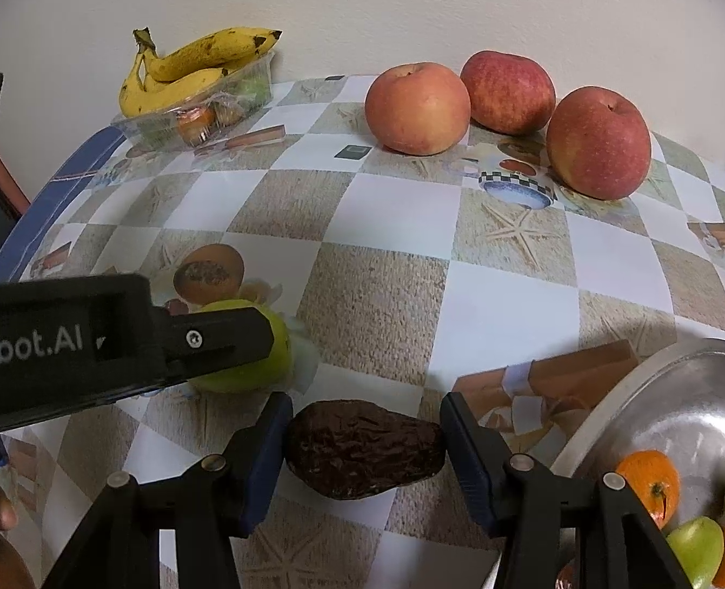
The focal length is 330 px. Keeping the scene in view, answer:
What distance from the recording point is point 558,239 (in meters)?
0.15

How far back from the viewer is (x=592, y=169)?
152 millimetres

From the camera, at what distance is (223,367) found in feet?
0.31

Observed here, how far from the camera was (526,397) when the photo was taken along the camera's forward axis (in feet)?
0.39

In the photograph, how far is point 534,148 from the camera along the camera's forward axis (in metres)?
0.21

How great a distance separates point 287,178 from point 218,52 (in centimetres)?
16.3

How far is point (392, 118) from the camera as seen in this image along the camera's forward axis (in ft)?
0.59

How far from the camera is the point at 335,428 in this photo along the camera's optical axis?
9.8 cm

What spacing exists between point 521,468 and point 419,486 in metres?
0.05

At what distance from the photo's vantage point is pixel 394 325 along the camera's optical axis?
0.14 m

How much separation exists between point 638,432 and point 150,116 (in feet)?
1.37

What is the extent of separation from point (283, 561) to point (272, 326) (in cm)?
9.5

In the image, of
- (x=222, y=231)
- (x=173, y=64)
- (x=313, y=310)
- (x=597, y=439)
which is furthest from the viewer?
(x=173, y=64)

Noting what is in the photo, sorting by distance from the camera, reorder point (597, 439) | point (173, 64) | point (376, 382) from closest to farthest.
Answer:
point (597, 439) < point (376, 382) < point (173, 64)

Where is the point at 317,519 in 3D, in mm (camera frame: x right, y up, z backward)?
(-17, -85, -105)

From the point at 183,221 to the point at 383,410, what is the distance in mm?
187

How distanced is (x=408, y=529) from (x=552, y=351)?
93 mm

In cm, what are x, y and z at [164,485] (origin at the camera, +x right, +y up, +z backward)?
(-5.1, -4.8, -6.3)

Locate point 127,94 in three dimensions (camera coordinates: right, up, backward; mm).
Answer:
(-261, 229, -251)

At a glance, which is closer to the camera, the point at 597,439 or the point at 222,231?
the point at 597,439

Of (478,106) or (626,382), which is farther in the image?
(478,106)

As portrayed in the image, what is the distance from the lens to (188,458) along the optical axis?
12.1cm

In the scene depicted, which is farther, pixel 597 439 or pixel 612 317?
pixel 612 317
